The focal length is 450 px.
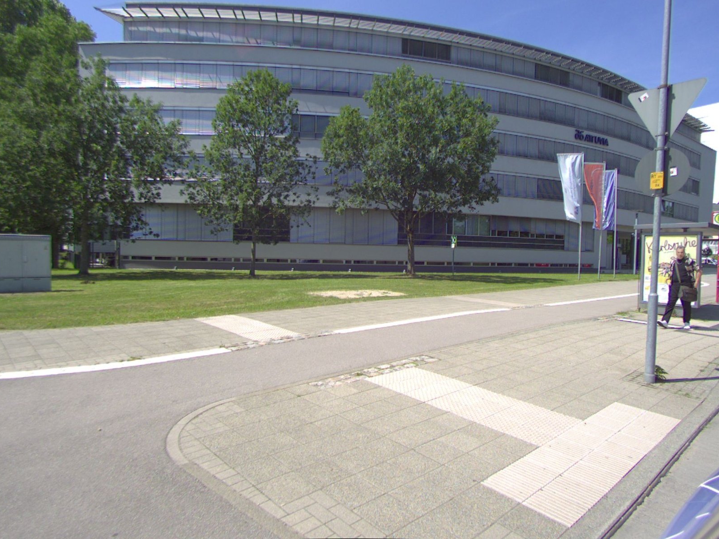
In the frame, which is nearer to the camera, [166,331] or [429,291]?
[166,331]

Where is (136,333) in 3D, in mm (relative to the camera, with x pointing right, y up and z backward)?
(-3644, -1008, -7283)

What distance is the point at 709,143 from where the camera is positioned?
220ft

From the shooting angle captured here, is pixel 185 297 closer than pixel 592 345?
No

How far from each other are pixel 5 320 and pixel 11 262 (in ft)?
20.3

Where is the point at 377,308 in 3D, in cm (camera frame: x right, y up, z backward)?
(44, -90, -1078)

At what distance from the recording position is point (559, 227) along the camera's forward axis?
1589 inches

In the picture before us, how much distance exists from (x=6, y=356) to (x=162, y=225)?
2954 cm

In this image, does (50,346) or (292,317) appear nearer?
(50,346)

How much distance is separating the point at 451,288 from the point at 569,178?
13.7 m

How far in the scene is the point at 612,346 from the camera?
7.24 m

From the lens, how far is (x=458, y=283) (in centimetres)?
1960

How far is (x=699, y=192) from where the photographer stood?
5574 cm

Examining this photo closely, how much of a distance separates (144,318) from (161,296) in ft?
10.6

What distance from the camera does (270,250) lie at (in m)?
33.4

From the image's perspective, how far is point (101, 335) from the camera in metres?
6.95

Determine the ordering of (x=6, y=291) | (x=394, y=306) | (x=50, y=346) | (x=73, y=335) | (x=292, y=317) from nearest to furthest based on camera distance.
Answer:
(x=50, y=346)
(x=73, y=335)
(x=292, y=317)
(x=394, y=306)
(x=6, y=291)

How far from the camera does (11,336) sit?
6.90m

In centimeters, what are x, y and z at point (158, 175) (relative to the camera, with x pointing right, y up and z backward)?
(-1035, 466, -2290)

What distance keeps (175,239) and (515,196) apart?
89.6ft

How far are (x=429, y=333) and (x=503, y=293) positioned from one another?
873 cm

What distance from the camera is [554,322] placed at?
9.37 m

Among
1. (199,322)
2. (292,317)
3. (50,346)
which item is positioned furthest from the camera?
(292,317)
